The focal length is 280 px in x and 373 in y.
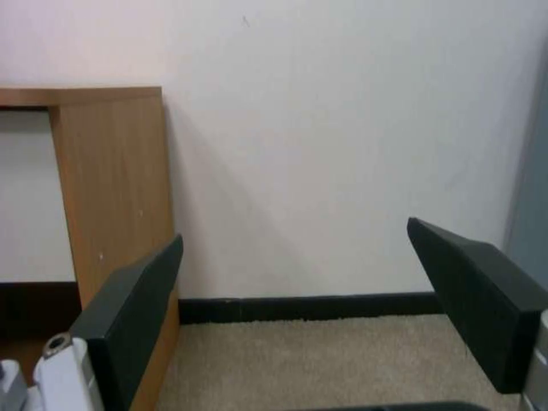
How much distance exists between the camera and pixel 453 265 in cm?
9.4

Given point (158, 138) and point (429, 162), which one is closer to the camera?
point (158, 138)

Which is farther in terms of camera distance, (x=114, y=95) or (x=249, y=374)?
(x=249, y=374)

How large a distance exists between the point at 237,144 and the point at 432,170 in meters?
0.484

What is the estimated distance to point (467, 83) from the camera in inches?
25.45

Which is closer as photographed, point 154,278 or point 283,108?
point 154,278

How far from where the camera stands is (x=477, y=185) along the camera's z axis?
713 millimetres

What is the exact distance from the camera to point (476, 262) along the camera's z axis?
0.086 metres

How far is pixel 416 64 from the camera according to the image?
24.64 inches

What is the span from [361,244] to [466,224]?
29.0cm

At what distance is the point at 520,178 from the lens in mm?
699

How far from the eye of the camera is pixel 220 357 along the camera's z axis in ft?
2.153

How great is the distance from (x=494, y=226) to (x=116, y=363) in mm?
929

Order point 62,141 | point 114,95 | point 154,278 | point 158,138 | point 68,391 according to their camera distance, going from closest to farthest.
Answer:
point 68,391
point 154,278
point 62,141
point 114,95
point 158,138

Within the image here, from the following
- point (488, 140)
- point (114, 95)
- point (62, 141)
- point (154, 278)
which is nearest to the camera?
point (154, 278)

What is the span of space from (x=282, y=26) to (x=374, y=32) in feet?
0.659

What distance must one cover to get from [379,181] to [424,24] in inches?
10.86

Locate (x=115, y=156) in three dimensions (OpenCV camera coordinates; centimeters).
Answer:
(-22.6, -5.5, 39.1)

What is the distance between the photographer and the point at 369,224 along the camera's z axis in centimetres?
71.4

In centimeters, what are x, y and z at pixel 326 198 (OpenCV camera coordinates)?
(12.8, -1.6, 68.7)

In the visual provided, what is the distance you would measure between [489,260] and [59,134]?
14.19 inches

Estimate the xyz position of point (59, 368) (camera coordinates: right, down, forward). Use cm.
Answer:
(-4.9, 2.7, 6.3)

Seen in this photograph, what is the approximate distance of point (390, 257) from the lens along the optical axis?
0.745 m
